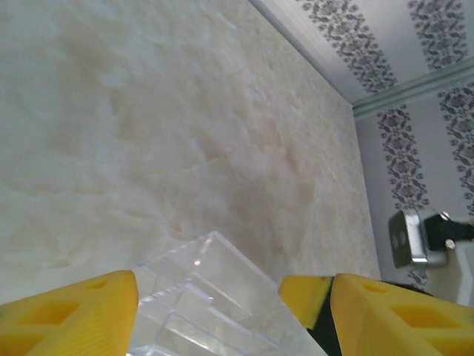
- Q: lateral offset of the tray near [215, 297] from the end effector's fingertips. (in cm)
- Maybe 1.6 cm to the left.
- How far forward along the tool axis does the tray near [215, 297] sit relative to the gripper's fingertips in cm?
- Something like 10.9 cm.
